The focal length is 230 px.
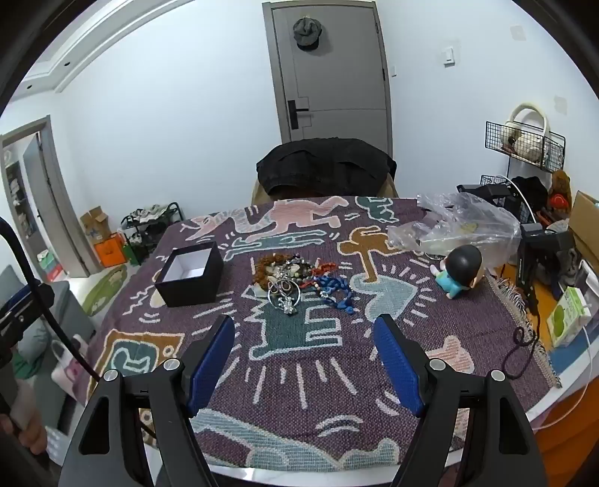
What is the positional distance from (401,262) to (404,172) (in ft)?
4.651

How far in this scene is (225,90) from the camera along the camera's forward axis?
1.343 m

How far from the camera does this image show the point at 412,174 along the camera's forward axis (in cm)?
140.3

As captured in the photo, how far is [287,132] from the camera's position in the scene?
1.569 m

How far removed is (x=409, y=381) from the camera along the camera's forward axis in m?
0.068

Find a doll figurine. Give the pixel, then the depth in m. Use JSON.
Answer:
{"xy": [459, 272], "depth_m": 0.280}

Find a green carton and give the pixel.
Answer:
(567, 318)

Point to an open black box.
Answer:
(191,274)

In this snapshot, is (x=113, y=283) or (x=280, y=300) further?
(x=113, y=283)

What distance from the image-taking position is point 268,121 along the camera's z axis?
1521mm

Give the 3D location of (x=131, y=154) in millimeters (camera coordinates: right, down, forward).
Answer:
(-1557, -939, 1510)

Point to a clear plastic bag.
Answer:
(457, 223)

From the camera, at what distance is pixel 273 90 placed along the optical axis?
4.512 ft

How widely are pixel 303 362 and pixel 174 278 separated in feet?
1.033

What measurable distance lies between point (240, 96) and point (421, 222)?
5.408ft

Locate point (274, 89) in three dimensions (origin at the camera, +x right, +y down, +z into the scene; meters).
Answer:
(-0.208, -1.241, 1.361)

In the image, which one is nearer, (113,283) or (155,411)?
(155,411)

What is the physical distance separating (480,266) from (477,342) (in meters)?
0.109

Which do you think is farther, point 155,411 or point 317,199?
point 317,199

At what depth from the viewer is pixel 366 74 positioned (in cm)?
129.6

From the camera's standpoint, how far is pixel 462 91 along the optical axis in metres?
0.636
